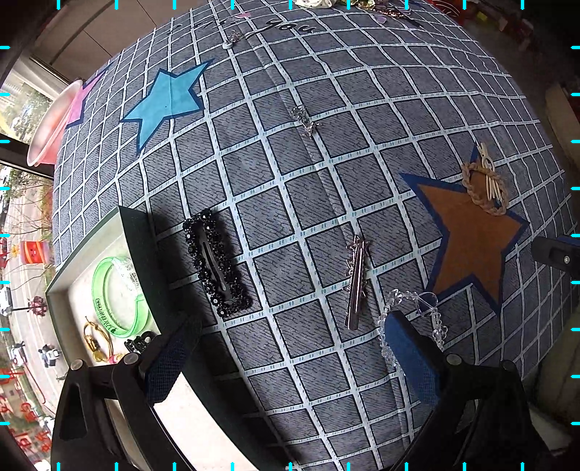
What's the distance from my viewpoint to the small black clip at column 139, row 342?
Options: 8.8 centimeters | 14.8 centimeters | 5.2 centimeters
14.8 centimeters
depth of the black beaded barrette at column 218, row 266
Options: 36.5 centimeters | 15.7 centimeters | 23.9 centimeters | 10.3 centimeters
15.7 centimeters
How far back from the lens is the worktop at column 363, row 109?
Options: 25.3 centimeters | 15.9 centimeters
15.9 centimeters
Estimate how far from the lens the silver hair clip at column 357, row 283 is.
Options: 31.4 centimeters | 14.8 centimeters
14.8 centimeters
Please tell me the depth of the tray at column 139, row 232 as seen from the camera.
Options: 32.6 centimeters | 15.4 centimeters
15.4 centimeters
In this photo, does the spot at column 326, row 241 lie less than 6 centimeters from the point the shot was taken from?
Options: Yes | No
No
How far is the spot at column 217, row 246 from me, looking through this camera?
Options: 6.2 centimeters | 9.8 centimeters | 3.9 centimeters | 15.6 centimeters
15.6 centimeters
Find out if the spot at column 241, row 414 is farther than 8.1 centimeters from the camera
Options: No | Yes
Yes
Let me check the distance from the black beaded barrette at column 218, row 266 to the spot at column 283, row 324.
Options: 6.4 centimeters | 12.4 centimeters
6.4 centimeters
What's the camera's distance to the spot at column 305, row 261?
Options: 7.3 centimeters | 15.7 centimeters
15.7 centimeters
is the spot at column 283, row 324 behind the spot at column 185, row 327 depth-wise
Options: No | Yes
Yes
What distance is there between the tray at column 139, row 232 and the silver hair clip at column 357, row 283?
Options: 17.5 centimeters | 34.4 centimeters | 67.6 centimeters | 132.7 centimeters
17.5 centimeters
